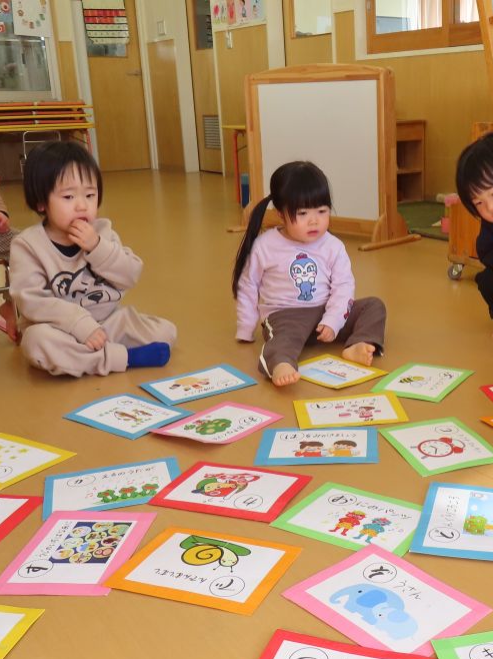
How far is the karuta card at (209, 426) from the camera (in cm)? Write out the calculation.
Edge pixels: (152, 433), (281, 416)
Real size ≈ 29.5 cm
Size in the image = √((281 - 152)² + (433 - 416)²) = 130 px
Focal length ≈ 750 px
Distance from the camera = focal length · real size / size in the image = 750 · 29.5 / 130 = 170.2 cm
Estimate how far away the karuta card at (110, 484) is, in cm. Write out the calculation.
Edge pixels: (43, 495), (179, 475)
Real size ≈ 26.3 cm
Size in the image = √((179 - 43)² + (495 - 475)²) = 137 px
Distance from the camera = focal length · real size / size in the image = 750 · 26.3 / 137 = 144.0 cm
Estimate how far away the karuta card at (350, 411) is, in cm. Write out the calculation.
Edge pixels: (295, 416), (402, 407)
Real size ≈ 25.4 cm
Size in the image = √((402 - 295)² + (416 - 407)²) = 107 px
Distance from the camera = focal length · real size / size in the image = 750 · 25.4 / 107 = 178.0 cm
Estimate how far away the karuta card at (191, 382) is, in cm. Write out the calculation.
Edge pixels: (140, 387), (257, 381)
Real size ≈ 30.8 cm
Size in the image = √((257 - 140)² + (387 - 381)²) = 117 px
Distance from the camera = focal length · real size / size in the image = 750 · 30.8 / 117 = 197.4 cm
